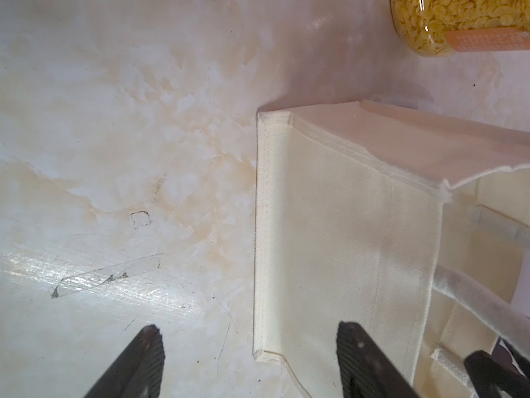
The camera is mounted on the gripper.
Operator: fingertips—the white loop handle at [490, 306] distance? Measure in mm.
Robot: The white loop handle at [490, 306] is 98 mm away.
